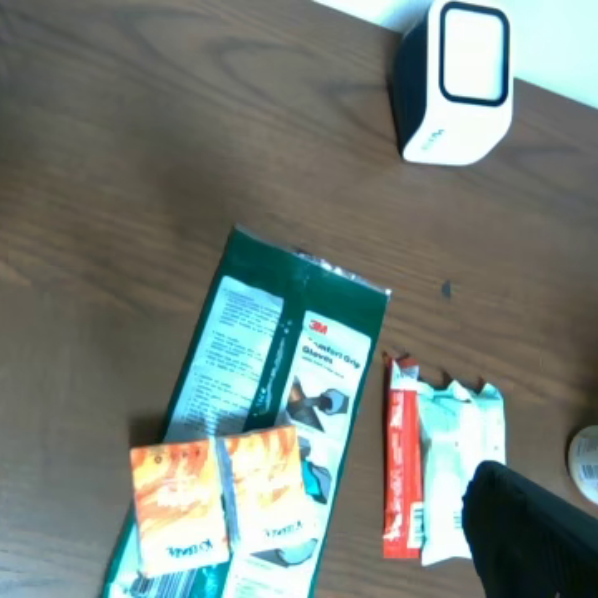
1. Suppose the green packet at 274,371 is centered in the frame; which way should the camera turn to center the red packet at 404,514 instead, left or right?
right
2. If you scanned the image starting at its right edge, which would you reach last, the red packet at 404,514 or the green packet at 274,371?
the green packet
